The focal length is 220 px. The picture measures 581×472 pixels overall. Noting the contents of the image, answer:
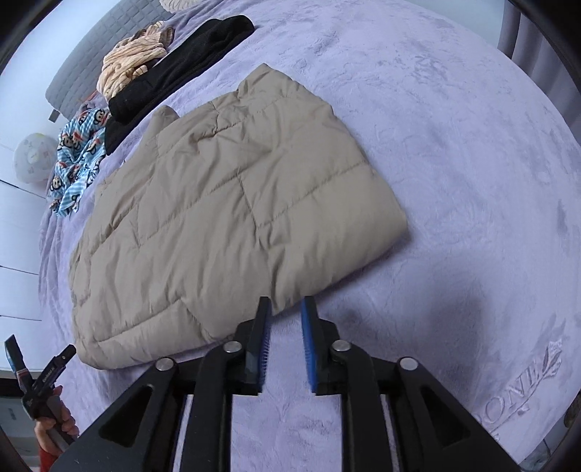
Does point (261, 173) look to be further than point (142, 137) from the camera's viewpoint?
No

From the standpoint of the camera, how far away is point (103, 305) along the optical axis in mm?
206

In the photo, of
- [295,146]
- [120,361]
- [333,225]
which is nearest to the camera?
[333,225]

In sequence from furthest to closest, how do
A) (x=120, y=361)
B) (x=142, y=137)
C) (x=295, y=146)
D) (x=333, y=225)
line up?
(x=142, y=137) → (x=120, y=361) → (x=295, y=146) → (x=333, y=225)

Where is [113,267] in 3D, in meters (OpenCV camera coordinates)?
(-0.199, 0.021, 0.207)

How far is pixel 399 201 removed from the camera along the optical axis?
17.2cm

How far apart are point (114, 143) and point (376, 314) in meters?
0.645

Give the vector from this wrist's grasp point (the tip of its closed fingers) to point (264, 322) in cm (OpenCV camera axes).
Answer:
(-1.0, -0.4, -3.3)

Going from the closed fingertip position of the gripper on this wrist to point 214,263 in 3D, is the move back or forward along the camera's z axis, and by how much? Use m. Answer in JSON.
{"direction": "forward", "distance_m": 0.038}

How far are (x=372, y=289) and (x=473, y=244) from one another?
101 millimetres

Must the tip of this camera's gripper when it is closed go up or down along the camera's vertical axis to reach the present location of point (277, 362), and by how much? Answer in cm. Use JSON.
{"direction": "down", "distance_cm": 6.8}

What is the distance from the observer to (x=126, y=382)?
9.18 inches

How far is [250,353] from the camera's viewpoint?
0.243 ft

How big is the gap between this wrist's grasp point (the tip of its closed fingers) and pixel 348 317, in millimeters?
67

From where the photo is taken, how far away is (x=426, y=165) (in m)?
0.169

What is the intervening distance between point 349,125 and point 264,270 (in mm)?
174

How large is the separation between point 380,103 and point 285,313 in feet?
0.806

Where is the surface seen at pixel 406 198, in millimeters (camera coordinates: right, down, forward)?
(106, -44, 170)

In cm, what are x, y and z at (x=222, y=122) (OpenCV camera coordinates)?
(-6.6, -13.4, 20.4)

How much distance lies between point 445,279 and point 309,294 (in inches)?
4.44

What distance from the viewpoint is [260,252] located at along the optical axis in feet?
0.522

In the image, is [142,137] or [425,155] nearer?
[425,155]

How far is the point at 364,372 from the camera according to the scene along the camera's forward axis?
62 mm

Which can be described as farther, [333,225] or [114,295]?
[114,295]

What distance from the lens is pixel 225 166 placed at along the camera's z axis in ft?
0.610

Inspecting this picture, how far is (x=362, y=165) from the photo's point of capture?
0.473 ft

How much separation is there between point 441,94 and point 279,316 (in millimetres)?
316
